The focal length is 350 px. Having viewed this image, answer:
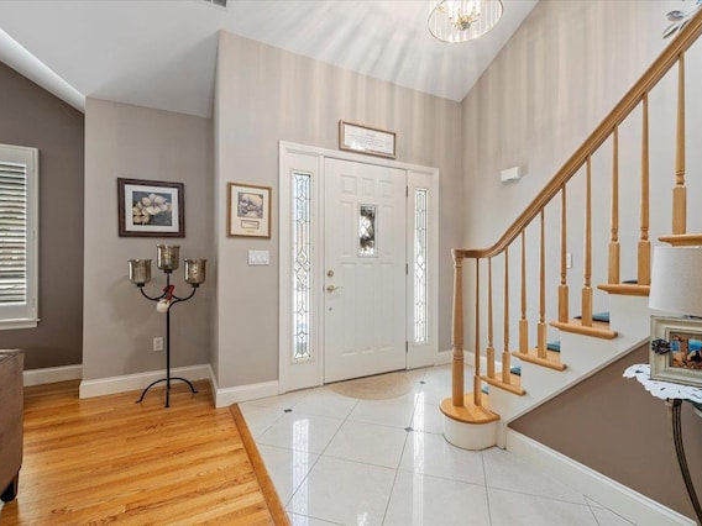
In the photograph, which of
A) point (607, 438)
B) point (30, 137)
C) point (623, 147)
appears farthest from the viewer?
point (30, 137)

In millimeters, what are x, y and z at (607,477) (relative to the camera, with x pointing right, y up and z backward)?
(1233, -1030, -1648)

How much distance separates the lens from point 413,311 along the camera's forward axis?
144 inches

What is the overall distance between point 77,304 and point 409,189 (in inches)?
138

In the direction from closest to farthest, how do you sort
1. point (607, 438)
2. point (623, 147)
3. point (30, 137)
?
1. point (607, 438)
2. point (623, 147)
3. point (30, 137)

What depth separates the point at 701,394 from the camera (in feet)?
3.54

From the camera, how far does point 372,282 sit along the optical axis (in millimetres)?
3431

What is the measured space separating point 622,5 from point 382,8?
184 centimetres

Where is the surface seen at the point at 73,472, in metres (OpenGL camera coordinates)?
(-1.57, -1.19, -1.98)

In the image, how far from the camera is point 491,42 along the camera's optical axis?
3455 millimetres

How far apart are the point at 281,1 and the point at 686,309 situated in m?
3.12

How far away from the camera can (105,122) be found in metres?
3.10

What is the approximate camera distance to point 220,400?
2784 mm

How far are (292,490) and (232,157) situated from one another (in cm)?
236

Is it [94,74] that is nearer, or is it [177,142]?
[94,74]

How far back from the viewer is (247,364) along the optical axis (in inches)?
113

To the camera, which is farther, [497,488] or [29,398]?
[29,398]

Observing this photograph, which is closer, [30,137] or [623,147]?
[623,147]

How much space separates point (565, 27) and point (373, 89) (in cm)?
172

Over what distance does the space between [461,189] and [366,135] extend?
133 centimetres

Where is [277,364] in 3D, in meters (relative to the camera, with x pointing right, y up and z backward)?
(-0.63, -0.88, -2.99)

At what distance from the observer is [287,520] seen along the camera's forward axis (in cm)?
158

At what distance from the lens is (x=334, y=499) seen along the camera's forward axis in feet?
5.65
